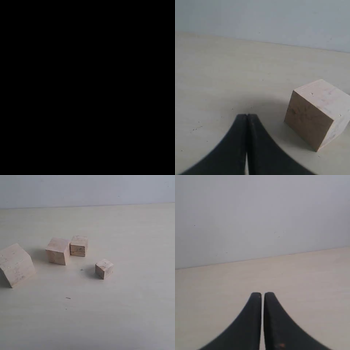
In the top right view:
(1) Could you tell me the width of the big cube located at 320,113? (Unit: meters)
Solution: 0.111m
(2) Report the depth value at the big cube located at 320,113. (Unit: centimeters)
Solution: 26.3cm
